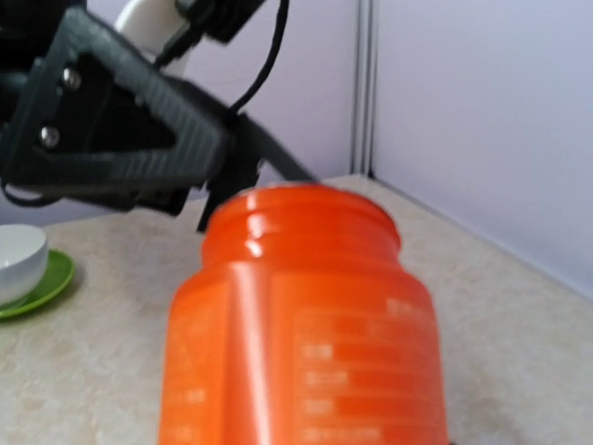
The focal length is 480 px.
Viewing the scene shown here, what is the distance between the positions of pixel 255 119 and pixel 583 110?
526 millimetres

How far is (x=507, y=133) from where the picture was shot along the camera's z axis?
613 mm

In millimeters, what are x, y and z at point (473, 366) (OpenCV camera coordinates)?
(158, 128, 402)

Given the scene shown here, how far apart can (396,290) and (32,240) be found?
1.726 feet

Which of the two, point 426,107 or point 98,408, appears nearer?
point 98,408

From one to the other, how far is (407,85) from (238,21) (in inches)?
24.76

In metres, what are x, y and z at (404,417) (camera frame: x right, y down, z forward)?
(0.016, 0.028, 0.065)

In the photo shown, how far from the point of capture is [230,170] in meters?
0.251

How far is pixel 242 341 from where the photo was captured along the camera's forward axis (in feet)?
0.220

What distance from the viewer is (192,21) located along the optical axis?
203mm

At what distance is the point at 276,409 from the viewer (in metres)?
0.061

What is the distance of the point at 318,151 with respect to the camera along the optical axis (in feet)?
3.008

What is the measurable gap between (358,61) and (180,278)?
54.8 centimetres

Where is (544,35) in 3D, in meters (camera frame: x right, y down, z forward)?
(0.305, -0.230, 0.525)

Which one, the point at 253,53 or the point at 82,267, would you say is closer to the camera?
the point at 82,267

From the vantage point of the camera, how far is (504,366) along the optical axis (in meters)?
0.401

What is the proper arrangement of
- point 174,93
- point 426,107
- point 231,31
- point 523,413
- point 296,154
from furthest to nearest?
point 296,154 → point 426,107 → point 523,413 → point 231,31 → point 174,93

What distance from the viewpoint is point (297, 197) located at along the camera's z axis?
83 mm

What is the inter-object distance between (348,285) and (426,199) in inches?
30.03

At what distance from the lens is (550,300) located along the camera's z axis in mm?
495

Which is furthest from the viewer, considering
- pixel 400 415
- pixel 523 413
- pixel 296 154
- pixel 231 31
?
pixel 296 154

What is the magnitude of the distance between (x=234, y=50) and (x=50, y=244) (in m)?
0.424

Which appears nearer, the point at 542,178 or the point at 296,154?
the point at 542,178
